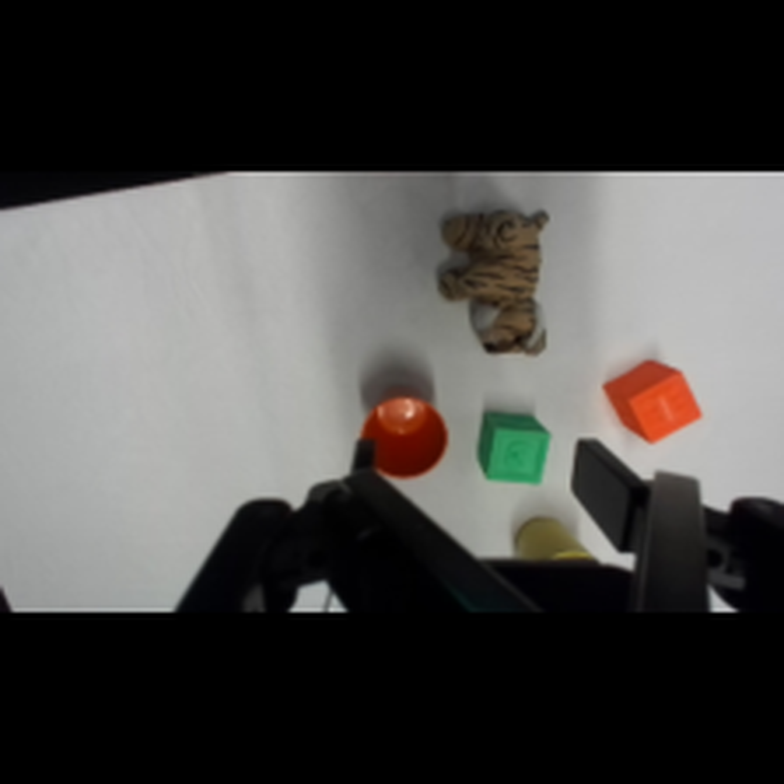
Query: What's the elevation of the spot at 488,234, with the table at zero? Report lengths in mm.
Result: 40
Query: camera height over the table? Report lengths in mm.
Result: 439
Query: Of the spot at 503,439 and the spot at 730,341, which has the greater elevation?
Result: spot at 503,439
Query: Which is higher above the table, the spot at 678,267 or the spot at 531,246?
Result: spot at 531,246
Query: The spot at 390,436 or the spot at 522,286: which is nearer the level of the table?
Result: spot at 390,436
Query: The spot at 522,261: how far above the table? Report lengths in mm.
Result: 45
